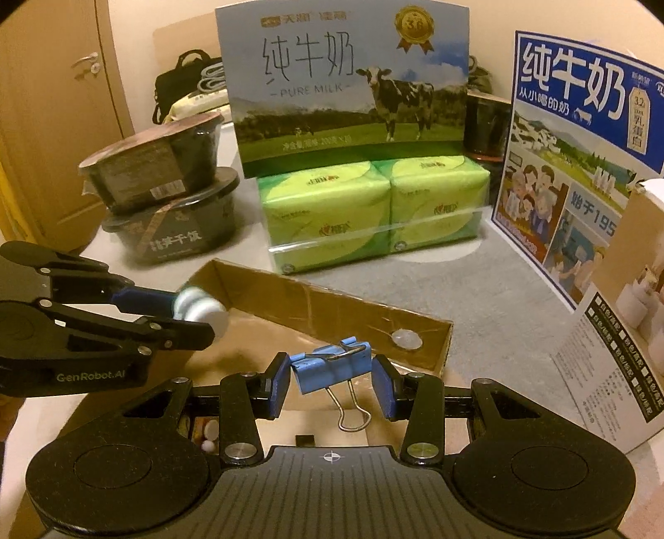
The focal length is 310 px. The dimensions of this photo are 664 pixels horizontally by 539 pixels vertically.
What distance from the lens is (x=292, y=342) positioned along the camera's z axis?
27.0 cm

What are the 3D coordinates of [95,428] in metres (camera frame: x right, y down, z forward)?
(-0.056, 0.034, 0.052)

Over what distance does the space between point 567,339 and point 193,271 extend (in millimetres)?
411

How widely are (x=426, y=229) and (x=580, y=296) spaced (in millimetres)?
195

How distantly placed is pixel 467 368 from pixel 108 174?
42.8 centimetres

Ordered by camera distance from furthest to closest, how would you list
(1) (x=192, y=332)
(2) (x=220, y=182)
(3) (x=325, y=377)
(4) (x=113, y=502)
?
(2) (x=220, y=182) > (1) (x=192, y=332) > (3) (x=325, y=377) > (4) (x=113, y=502)

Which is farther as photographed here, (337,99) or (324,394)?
(337,99)

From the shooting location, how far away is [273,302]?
0.867 ft

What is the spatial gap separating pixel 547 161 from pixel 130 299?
1.330ft

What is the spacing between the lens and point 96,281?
15.6 centimetres

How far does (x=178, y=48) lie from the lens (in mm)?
900

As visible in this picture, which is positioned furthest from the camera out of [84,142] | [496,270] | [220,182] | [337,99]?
[84,142]

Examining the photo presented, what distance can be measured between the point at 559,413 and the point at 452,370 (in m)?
0.11

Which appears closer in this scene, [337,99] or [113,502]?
[113,502]

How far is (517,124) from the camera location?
0.936 ft

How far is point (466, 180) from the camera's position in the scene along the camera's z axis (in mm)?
307

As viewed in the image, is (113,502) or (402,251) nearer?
(113,502)

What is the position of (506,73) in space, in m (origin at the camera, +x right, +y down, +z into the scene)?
(0.680, -0.832, 0.849)

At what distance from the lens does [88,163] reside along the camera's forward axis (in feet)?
0.88

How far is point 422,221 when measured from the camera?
323 mm

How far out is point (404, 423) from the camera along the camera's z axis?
207mm

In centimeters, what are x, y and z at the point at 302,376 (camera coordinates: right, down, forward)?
(-1.3, 3.9, 13.2)

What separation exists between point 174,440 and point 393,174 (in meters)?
0.31
